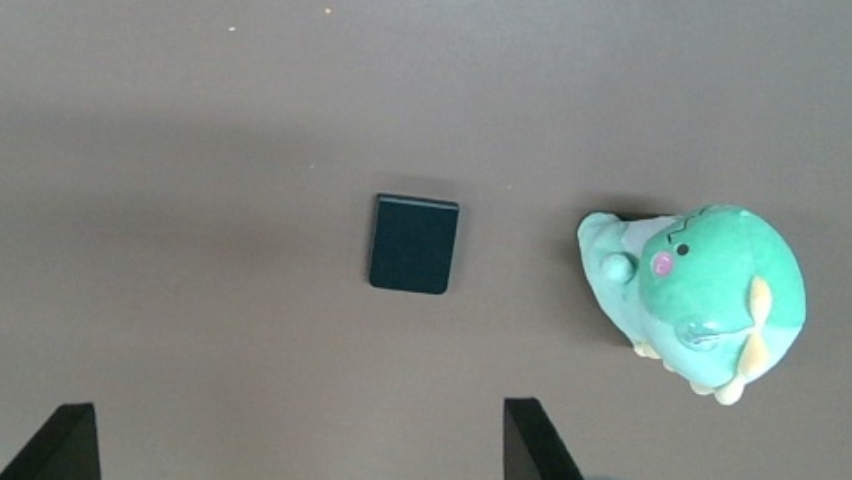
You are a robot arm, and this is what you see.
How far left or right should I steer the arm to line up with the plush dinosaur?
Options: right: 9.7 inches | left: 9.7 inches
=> right: 9.7 inches
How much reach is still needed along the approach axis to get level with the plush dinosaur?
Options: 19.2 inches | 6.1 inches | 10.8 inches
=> 10.8 inches
